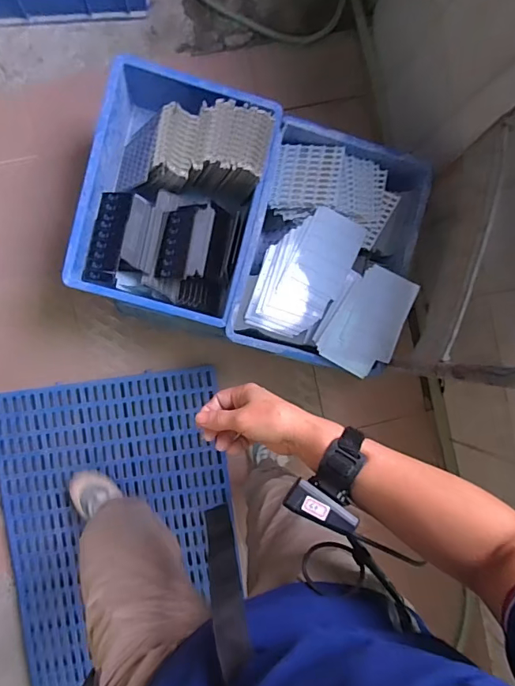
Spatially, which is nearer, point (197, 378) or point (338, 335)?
point (338, 335)

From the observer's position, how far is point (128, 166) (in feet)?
3.48

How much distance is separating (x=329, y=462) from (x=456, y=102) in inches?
38.36

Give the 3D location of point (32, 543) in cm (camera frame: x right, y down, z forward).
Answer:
(-60.3, 53.8, 116.4)

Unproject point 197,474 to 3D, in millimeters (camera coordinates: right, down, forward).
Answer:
(-166, 365, 1235)

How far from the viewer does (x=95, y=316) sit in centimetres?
121.3

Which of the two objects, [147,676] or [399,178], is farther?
[399,178]

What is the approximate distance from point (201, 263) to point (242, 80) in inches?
27.02

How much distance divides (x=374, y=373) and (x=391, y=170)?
44.4 cm

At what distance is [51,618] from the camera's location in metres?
1.18

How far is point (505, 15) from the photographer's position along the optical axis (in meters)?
0.88

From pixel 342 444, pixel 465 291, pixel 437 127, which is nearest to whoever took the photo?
pixel 342 444

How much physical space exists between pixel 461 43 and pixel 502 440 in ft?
2.85

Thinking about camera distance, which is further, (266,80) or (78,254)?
(266,80)

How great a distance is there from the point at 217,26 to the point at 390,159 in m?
0.66

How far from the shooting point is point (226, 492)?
48.51 inches

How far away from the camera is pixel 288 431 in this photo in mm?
448

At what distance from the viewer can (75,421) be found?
1197 millimetres

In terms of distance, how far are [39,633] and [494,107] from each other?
1.67 metres

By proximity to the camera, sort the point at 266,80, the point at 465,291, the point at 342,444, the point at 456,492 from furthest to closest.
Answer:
the point at 266,80 → the point at 465,291 → the point at 342,444 → the point at 456,492

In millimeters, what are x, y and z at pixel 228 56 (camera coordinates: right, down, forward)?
(-81, -779, 1282)

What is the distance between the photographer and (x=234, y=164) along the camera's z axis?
36.55 inches

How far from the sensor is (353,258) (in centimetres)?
98.3
